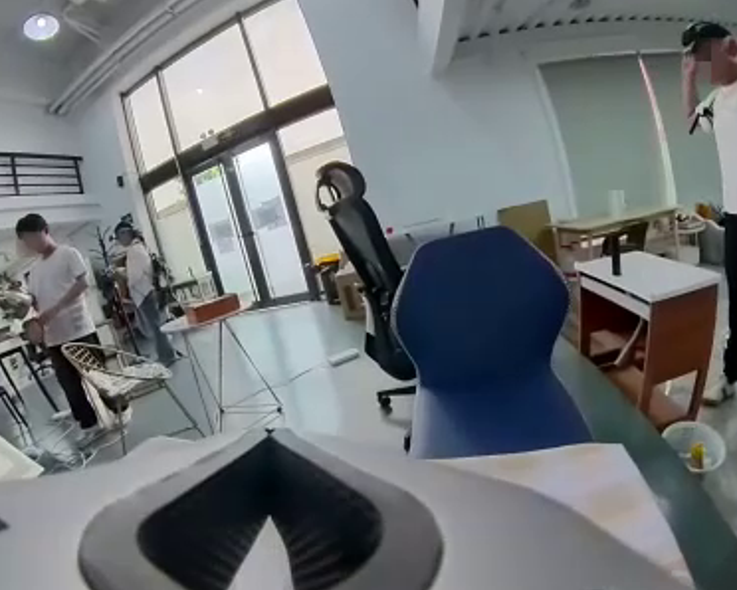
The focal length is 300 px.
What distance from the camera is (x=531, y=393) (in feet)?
2.36

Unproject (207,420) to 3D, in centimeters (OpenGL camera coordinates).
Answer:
(-90.1, -76.2, -150.5)

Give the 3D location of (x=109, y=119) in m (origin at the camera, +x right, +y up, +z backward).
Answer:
(-3.912, 2.860, -3.103)

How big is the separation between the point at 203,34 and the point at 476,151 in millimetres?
4099

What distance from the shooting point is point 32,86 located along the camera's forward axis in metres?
2.13

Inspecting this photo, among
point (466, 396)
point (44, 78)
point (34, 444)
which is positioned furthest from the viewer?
point (44, 78)

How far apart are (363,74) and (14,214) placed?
4.98 m

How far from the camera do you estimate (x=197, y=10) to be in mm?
2655

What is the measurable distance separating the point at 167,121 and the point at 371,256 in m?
4.50

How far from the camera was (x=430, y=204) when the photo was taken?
3.27 m

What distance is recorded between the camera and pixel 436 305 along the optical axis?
80.4cm

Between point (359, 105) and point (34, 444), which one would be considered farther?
point (359, 105)

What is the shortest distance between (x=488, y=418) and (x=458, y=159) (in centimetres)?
305.6

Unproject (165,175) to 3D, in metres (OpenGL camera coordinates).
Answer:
(-2.993, 1.861, -3.613)

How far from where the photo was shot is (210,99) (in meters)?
3.33

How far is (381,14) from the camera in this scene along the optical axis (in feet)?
8.96

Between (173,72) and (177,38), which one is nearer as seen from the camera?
(177,38)

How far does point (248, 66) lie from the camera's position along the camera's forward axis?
319.1cm

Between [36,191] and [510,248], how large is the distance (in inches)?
224.24

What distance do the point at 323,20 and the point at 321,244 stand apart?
281.8 centimetres

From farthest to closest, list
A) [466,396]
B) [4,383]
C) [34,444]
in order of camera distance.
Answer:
[4,383]
[34,444]
[466,396]

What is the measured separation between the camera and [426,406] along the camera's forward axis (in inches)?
30.55

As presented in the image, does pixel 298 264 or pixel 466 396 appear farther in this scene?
pixel 298 264
